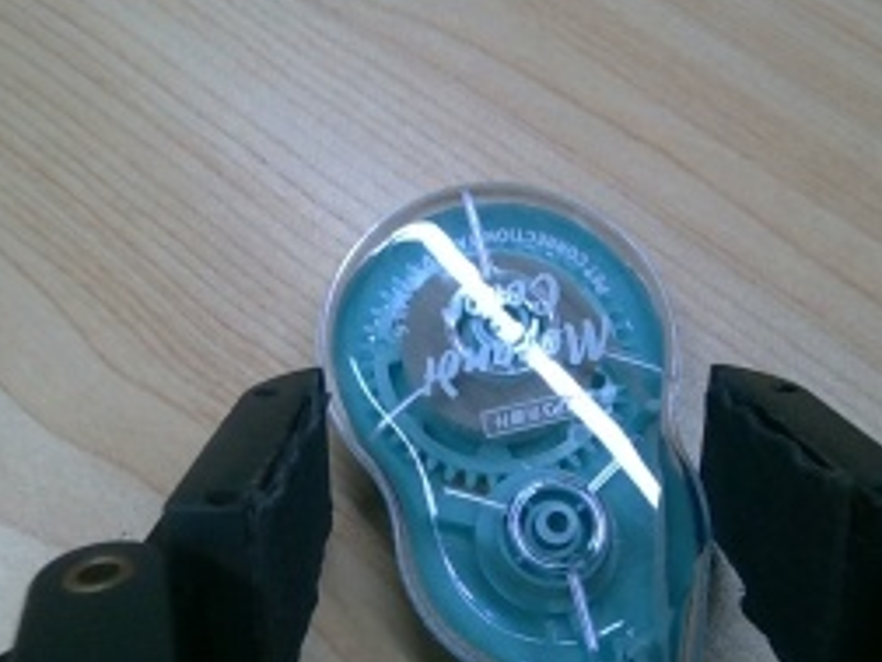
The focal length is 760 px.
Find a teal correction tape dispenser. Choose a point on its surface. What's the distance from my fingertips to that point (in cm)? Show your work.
Where the fingertips would meet: pixel (510, 411), depth: about 11.2 cm
Teal correction tape dispenser: pixel (516, 474), depth: about 10.1 cm
Ahead = object depth - fingertip depth = 10.1 - 11.2 = -1.1 cm
Right of the fingertips: about 0.0 cm
Down from the fingertips: about 0.8 cm
Total distance = sqrt(ahead^2 + right^2 + down^2) = sqrt((-1.1)^2 + 0.0^2 + 0.8^2) = 1.4 cm
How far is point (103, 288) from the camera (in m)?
0.125
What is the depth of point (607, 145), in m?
0.138
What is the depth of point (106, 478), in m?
0.113
